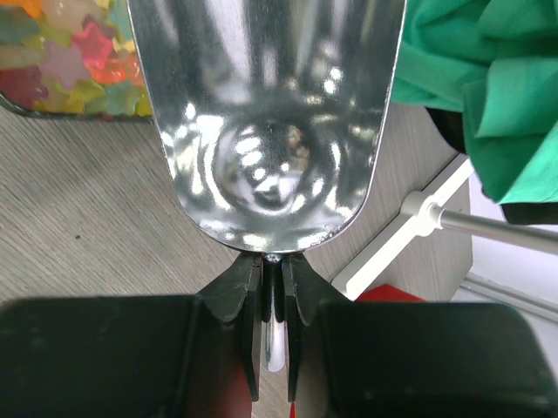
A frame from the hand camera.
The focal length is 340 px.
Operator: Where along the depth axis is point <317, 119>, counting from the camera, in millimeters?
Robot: 87 mm.
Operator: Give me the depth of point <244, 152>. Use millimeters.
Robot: 90 mm.
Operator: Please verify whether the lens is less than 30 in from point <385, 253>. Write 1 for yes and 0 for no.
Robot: 1
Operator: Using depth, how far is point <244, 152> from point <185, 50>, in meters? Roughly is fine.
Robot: 0.03 m.
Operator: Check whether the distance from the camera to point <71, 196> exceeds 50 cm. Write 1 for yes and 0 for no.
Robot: 0
